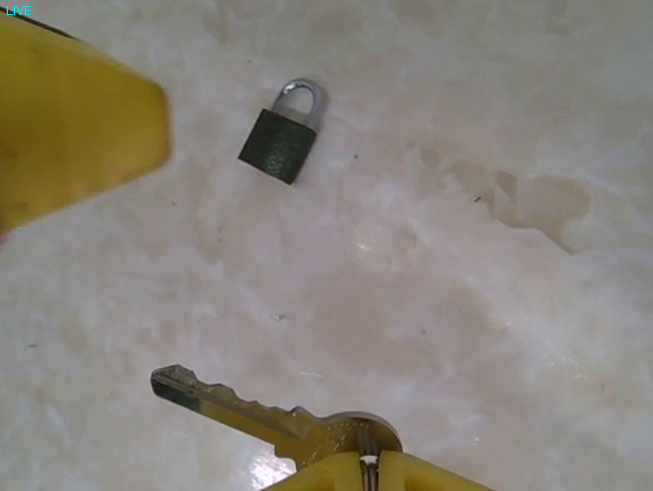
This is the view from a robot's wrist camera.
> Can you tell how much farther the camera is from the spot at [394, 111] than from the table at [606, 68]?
1.6 in.
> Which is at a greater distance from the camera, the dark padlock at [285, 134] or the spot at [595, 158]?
The dark padlock at [285, 134].
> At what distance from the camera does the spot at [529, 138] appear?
9.8 in.
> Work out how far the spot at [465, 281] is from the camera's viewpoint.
9.8 in.
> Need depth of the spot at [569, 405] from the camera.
8.7 in.
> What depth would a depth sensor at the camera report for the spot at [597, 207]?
9.1 in.
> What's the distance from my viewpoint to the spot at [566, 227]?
9.2 in.
